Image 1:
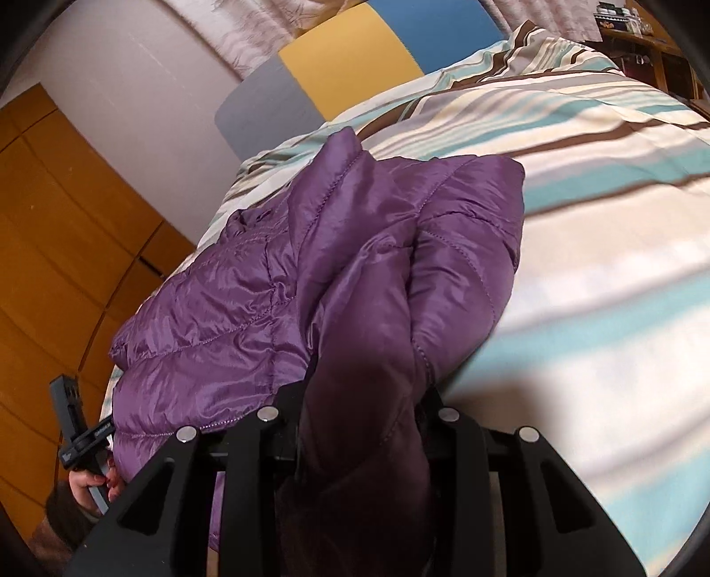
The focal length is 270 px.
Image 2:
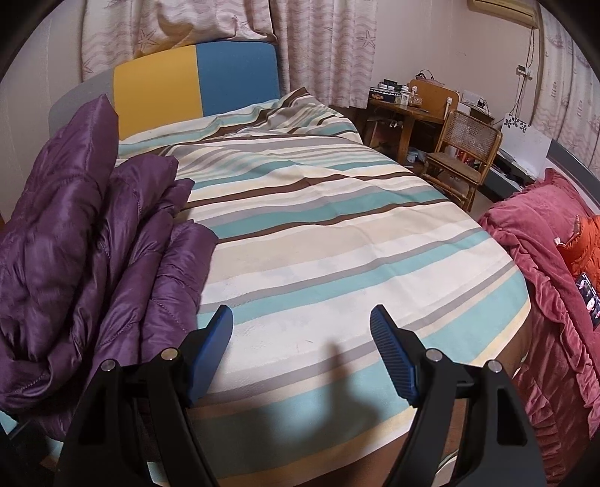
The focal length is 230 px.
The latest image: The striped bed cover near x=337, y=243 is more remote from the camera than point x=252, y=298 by 2 inches.
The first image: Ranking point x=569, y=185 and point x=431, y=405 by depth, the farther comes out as point x=569, y=185.
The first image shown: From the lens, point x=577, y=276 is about 4 inches away.
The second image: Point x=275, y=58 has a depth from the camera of 32 inches.
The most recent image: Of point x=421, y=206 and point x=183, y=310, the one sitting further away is point x=421, y=206.
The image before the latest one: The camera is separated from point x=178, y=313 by 9 inches.
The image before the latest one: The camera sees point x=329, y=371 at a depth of 3 inches.
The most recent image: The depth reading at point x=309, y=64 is 36 inches.
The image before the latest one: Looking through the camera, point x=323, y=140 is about 31 inches away.
